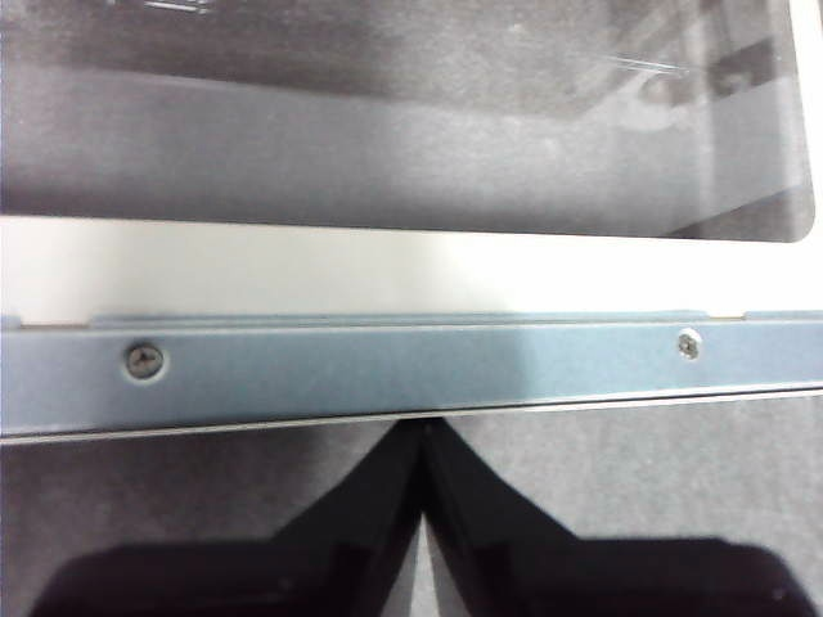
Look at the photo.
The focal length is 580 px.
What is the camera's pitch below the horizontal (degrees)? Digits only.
73

